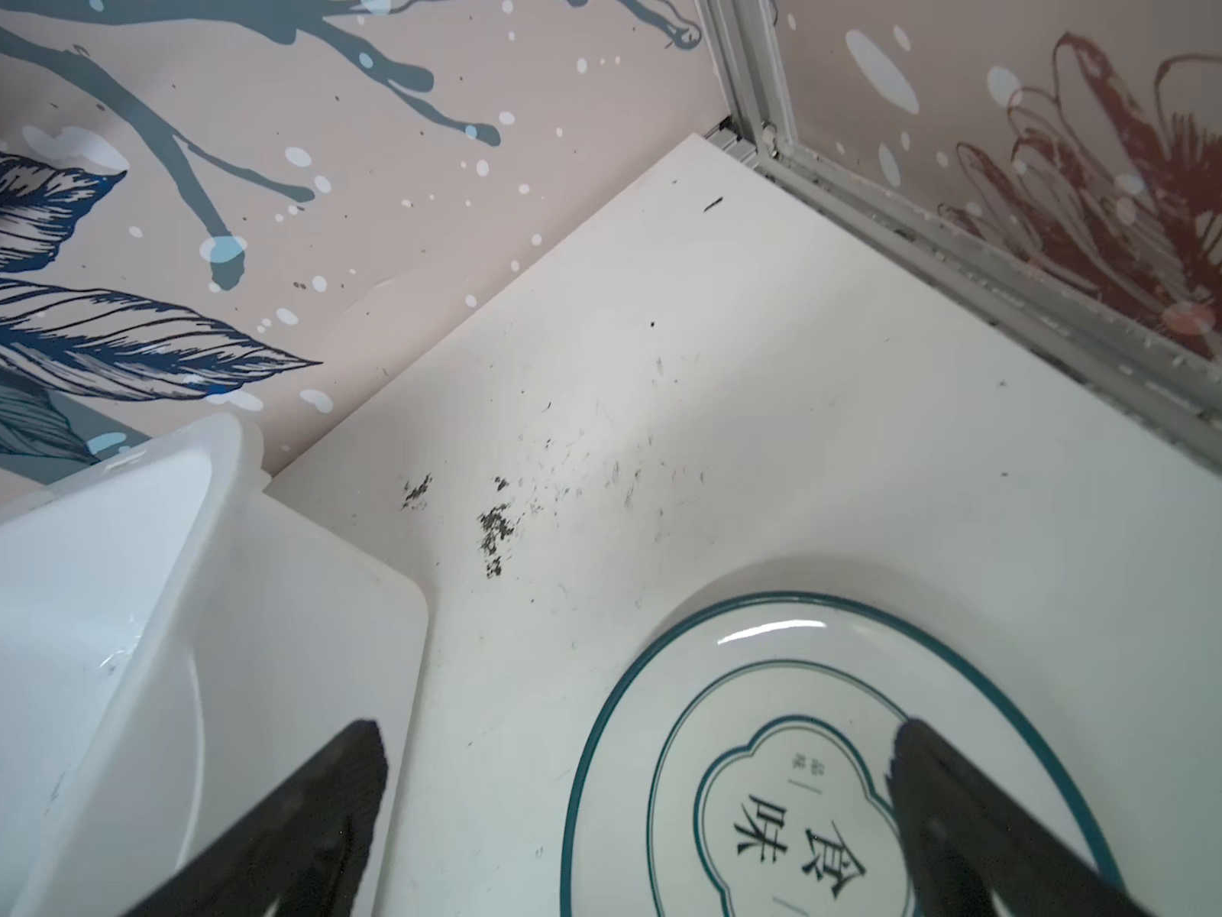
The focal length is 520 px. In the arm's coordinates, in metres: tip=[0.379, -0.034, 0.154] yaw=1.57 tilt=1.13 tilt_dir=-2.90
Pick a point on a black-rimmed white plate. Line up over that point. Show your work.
Black-rimmed white plate: pixel (728, 804)
Where the gripper would land: (797, 788)
Error right in the picture ≈ -0.028 m
Error up in the picture ≈ -0.004 m
Picture right, in the arm's axes = (cos(yaw), sin(yaw)) = (cos(1.57), sin(1.57)) = (0.001, 1.000)
Picture up, in the arm's axes = (-sin(yaw), cos(yaw)) = (-1.000, 0.001)
Move = error right × picture right + error up × picture up = -0.028 × (0.001, 1.000) + (-0.004) × (-1.000, 0.001) = (0.004, -0.028) m
Goal = tip + move = (0.379, -0.034) + (0.004, -0.028) = (0.383, -0.062) m
Distance to move = √(0.004² + (-0.028)²) = 0.028 m
Lined up already (within 0.02 m)? 0.028 ≥ 0.02, so no
